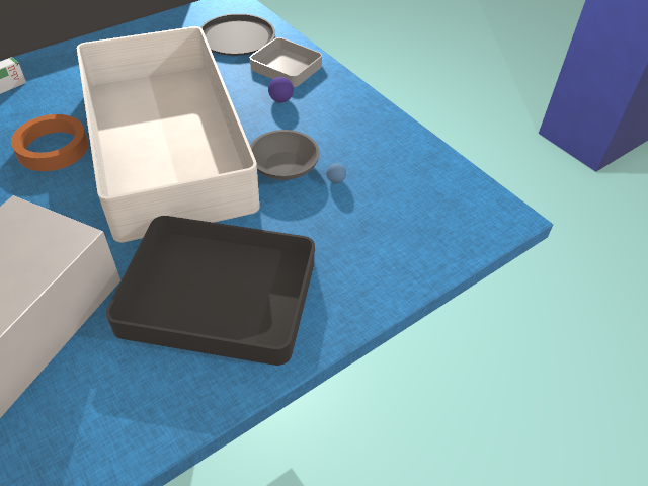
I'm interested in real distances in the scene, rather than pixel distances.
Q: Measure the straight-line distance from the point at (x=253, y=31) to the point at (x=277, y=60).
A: 4.1 inches
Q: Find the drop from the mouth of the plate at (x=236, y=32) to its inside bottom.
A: 0.3 inches
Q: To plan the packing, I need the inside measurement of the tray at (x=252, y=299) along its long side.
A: 7.8 inches
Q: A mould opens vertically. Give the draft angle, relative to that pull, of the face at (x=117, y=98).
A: 90 degrees
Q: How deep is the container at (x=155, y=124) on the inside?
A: 2.9 inches
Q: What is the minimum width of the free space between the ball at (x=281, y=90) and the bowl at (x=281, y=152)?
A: 3.5 inches
